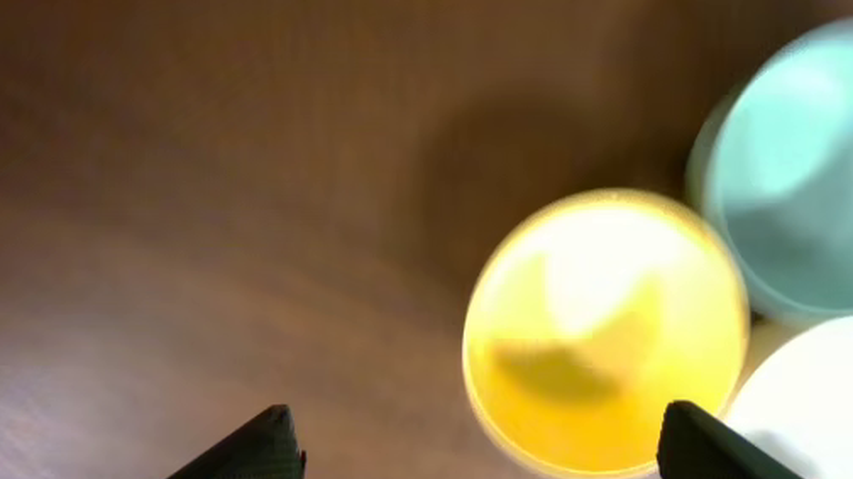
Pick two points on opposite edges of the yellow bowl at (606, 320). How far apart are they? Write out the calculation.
True size: about 12.5 cm
Edges: (491, 435), (711, 232)
Size in pixels = sqrt((711 - 491)^2 + (435 - 232)^2) = 299 px
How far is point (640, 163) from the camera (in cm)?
27.3
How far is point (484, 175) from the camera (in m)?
0.266
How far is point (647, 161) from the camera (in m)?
0.273
